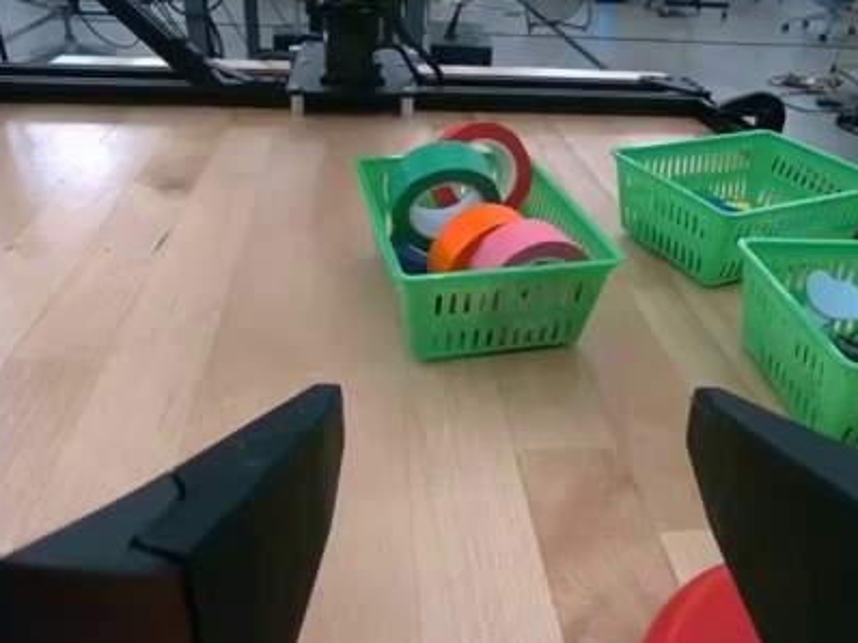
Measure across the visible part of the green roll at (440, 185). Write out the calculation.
Real size: about 6.1 cm
Opposite edges: (392, 219), (484, 156)
Size in the image = sqrt((484 - 392)^2 + (219 - 156)^2) = 112 px
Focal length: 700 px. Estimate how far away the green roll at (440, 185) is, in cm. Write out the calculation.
Distance = focal length * real size / size in the image = 700 * 6.1 / 112 = 38.1 cm
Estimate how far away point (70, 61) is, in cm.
72.1
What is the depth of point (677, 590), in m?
0.25
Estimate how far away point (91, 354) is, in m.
0.34
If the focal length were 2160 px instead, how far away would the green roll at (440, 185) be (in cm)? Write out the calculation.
Distance = focal length * real size / size in the image = 2160 * 6.1 / 112 = 117.6 cm
